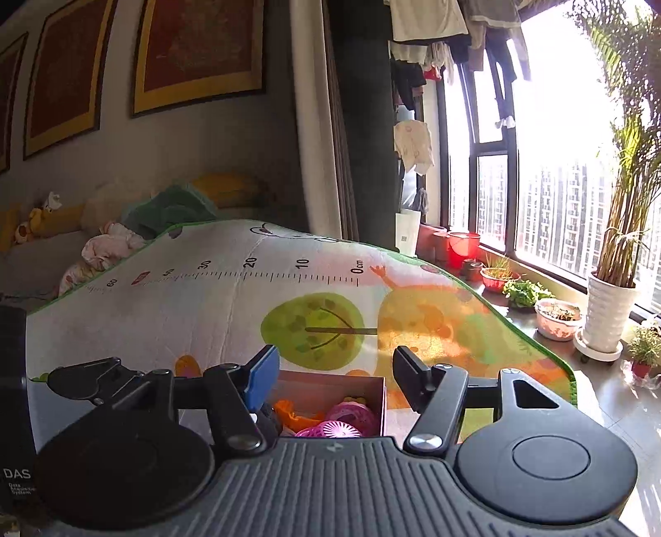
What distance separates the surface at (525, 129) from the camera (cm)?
Roughly 196.4 centimeters
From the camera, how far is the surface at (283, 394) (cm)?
Roughly 35.3 centimeters
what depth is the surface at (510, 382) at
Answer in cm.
Roughly 7.8 centimeters
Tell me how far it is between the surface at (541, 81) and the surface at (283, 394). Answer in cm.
Roughly 257.3 centimeters
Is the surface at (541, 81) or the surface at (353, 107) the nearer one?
The surface at (353, 107)
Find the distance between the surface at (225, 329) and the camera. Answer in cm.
Roughly 48.3 centimeters
